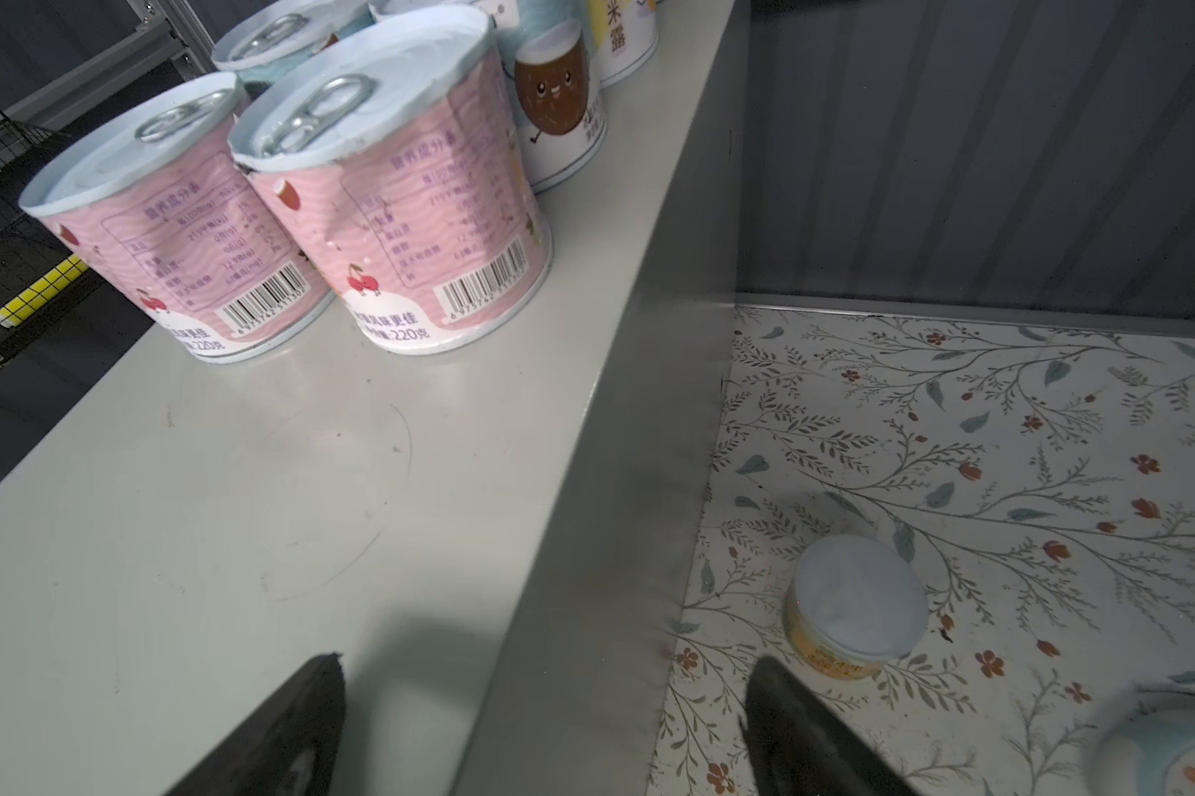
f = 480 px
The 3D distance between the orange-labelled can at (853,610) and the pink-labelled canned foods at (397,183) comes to 0.351m.
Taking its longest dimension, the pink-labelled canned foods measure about 0.094m.
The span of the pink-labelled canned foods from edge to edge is 0.064m.
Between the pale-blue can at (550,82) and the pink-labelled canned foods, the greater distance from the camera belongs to the pale-blue can.
